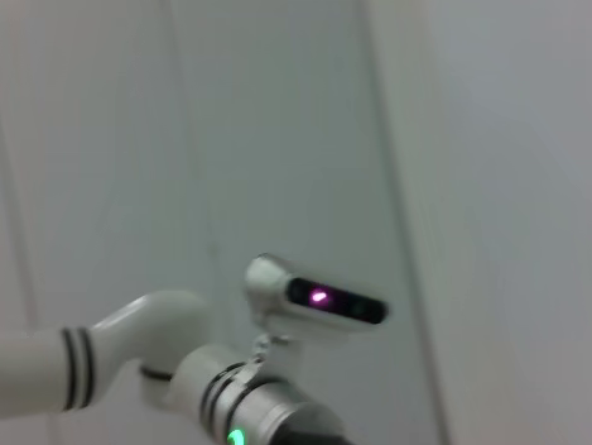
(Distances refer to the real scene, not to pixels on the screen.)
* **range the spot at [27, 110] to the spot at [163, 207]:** 0.30 m
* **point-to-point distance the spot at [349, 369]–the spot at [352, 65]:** 0.56 m
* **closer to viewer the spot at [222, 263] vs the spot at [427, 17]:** The spot at [427, 17]
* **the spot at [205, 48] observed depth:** 1.38 m
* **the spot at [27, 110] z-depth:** 1.38 m
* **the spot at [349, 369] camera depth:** 1.40 m
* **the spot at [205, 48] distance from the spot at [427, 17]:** 0.45 m
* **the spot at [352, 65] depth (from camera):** 1.39 m
